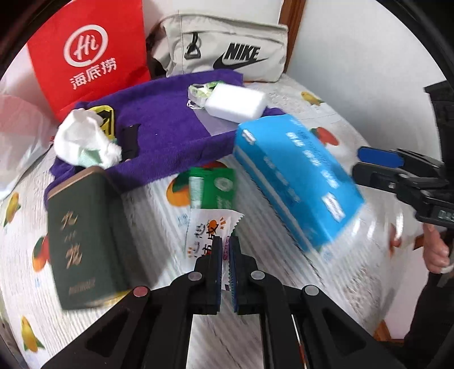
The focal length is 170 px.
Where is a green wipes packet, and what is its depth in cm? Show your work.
Location: (212, 186)
Endpoints: (189, 187), (235, 188)
Size in the image = sqrt((235 - 189)^2 + (188 - 187)^2) = 46 px
Real size ≈ 5.3 cm
Depth = focal length * real size / size in the image = 170 * 5.3 / 46 = 19.6 cm
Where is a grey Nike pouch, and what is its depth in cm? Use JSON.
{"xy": [229, 48], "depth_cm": 26.5}
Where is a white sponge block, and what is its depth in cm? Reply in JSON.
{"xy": [237, 104], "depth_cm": 21.6}
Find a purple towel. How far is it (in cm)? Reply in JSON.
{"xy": [182, 137], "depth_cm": 23.3}
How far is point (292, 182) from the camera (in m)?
0.15
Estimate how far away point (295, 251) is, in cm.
17.7
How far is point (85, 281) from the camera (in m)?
0.09
